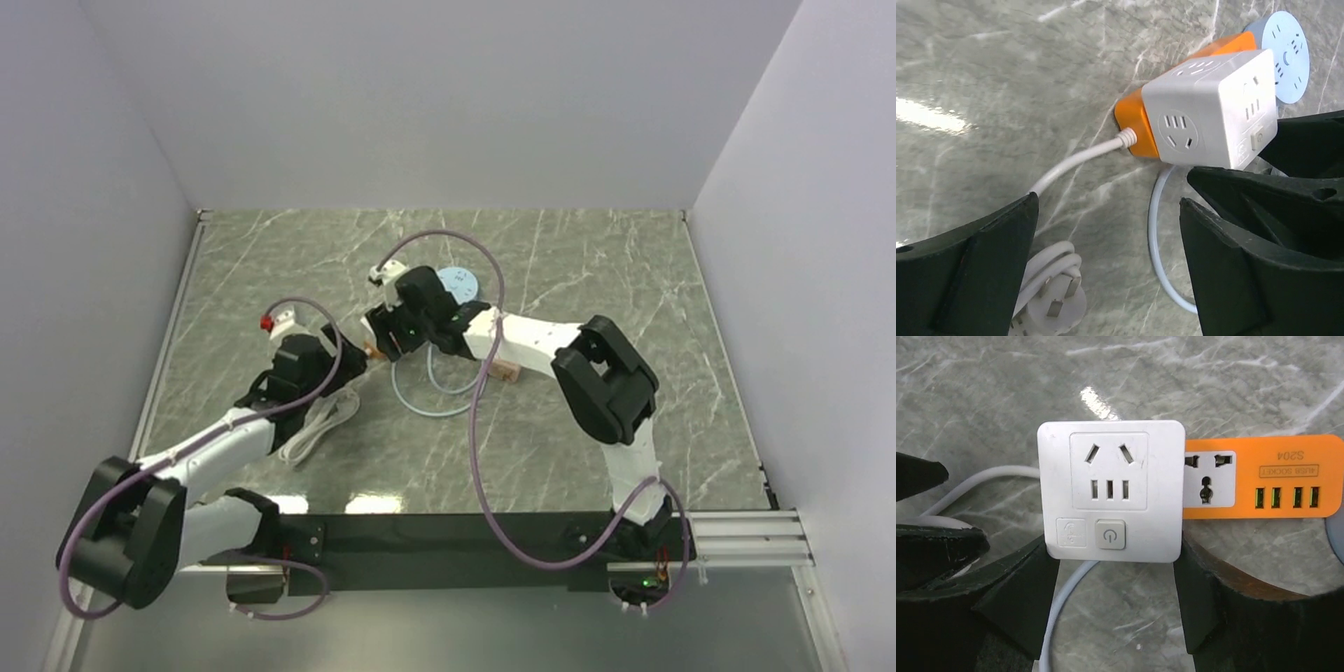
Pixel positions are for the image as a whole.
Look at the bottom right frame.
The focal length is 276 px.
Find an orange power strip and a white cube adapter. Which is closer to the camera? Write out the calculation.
Orange power strip: at (1267, 486), depth: about 16.4 cm
White cube adapter: at (1111, 490), depth: about 11.5 cm
Depths: 11.5 < 16.4
Answer: white cube adapter
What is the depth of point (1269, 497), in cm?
16.4
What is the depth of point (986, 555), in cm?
22.0
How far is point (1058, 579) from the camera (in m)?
0.213
